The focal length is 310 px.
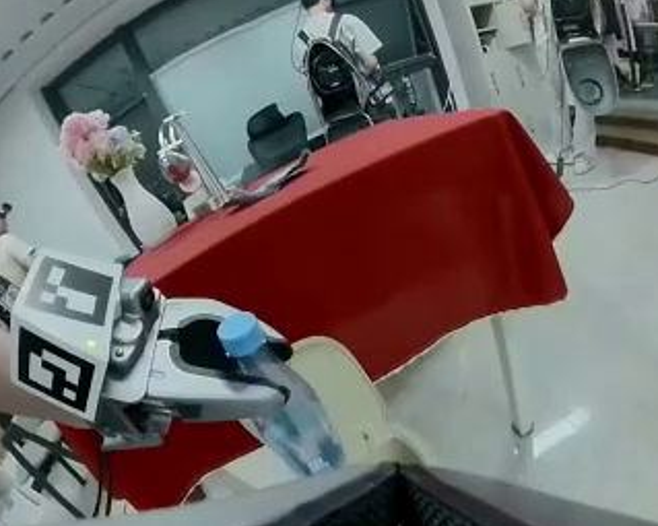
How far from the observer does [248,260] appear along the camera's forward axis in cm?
36.8

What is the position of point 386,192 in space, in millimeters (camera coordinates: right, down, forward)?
(64, -82, 357)

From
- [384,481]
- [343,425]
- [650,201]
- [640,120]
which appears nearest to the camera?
[384,481]

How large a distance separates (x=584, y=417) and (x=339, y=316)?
751mm

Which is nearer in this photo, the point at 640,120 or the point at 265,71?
the point at 640,120

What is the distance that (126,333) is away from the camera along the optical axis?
20.9 cm

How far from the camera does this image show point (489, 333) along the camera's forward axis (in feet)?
3.28

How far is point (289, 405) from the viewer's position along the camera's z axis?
0.815 ft

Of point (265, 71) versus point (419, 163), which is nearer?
point (419, 163)

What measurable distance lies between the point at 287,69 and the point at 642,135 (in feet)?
10.02

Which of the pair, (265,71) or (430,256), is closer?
(430,256)

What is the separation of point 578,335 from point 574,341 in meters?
0.03

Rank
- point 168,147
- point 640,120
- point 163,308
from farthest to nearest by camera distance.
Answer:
point 640,120
point 168,147
point 163,308

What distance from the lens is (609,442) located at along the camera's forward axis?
49.1 centimetres

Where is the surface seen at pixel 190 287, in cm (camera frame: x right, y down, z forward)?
(-16.5, 2.6, 37.0)

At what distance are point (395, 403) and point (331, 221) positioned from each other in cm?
81.6

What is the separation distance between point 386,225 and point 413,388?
0.80 meters

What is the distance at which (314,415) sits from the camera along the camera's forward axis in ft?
0.89

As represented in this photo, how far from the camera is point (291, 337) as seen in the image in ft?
1.31

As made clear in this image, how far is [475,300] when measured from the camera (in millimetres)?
410

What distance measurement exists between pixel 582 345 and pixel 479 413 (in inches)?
16.20

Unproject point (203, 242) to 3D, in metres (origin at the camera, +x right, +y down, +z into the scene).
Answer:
(-0.167, -0.030, 0.420)

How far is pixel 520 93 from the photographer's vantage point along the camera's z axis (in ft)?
7.62
